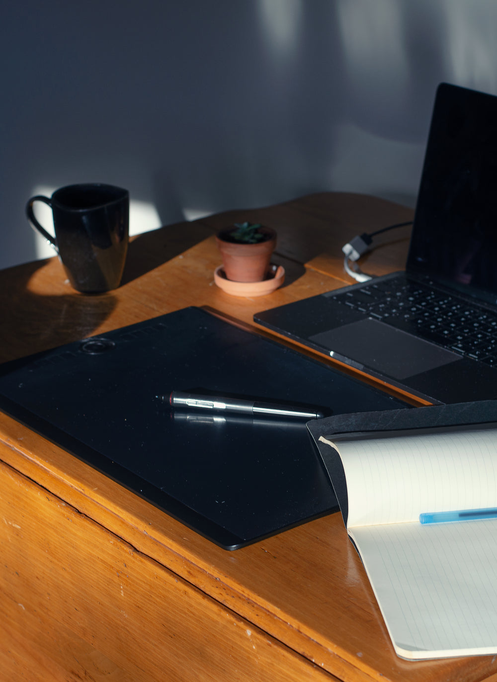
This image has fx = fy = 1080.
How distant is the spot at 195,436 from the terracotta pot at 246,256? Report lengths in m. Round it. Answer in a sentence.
distance from the terracotta pot at 246,256 to the spot at 195,436 is roughly 0.31 m
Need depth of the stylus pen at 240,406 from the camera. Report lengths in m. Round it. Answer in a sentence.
The camera is separated from the stylus pen at 240,406 by 0.91 m.
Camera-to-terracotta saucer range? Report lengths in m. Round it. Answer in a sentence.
The terracotta saucer appears at a camera distance of 1.14 m.
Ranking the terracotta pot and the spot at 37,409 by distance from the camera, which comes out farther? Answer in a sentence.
Seen from the camera, of the terracotta pot and the spot at 37,409 the further one is the terracotta pot.
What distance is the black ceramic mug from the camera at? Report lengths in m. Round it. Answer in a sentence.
The camera depth at the black ceramic mug is 1.10 m.
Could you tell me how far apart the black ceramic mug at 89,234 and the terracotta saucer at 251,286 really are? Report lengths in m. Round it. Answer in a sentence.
The distance from the black ceramic mug at 89,234 to the terracotta saucer at 251,286 is 0.18 m.
